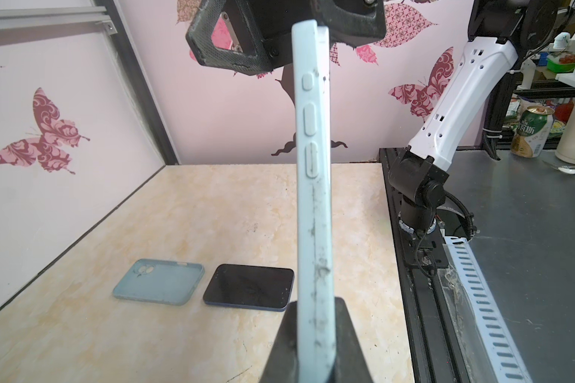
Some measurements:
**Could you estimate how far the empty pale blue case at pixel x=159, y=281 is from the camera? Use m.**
0.464 meters

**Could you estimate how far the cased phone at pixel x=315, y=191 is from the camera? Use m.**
0.076 meters

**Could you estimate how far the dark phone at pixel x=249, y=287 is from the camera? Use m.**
0.428 meters

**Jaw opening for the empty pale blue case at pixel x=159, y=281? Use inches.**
3.3 inches

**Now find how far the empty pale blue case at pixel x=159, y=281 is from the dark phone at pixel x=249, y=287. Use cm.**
17.9 centimeters

